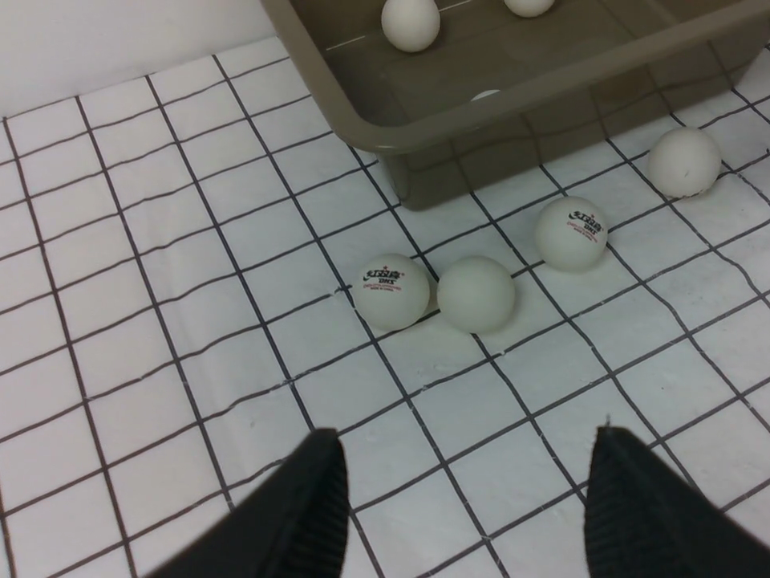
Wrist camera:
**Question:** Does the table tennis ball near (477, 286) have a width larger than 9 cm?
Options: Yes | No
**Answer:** No

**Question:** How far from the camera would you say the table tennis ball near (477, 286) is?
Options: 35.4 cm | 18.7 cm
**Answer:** 35.4 cm

